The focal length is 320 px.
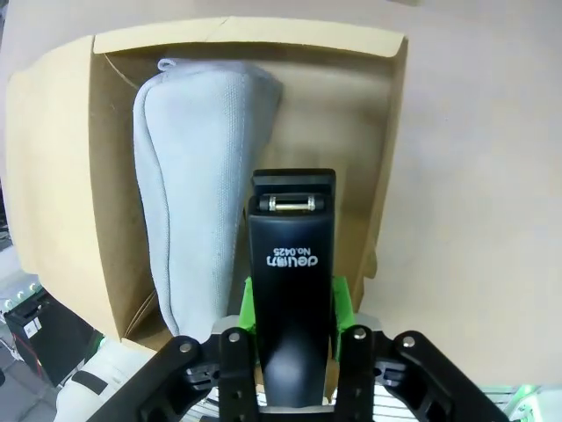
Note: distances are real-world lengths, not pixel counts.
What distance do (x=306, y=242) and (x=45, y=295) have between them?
2.12 m

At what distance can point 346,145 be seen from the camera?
0.22m

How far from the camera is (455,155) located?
8.24 inches

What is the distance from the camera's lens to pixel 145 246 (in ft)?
0.82

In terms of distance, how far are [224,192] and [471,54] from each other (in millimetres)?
203

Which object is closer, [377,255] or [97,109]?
[97,109]

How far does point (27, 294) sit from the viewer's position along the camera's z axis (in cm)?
155.5

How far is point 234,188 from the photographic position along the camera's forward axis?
0.569 feet

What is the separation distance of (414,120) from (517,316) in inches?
8.39

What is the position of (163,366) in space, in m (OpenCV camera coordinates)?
(-0.038, 0.049, 0.090)

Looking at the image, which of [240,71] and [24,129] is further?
[24,129]

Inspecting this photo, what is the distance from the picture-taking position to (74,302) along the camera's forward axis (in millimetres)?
248

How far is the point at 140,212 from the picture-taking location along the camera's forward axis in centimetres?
24.0

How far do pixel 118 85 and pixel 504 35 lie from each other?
288 mm

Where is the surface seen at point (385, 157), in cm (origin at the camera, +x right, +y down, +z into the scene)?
(7.4, -4.2, 21.3)

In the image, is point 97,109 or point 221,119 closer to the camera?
point 221,119

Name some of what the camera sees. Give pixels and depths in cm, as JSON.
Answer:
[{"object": "box", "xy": [392, 158], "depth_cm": 21.3}, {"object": "grey pouch", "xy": [198, 167], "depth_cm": 16.8}, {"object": "black stapler", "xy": [290, 263], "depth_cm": 10.3}]

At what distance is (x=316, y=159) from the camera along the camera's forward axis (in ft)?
0.76
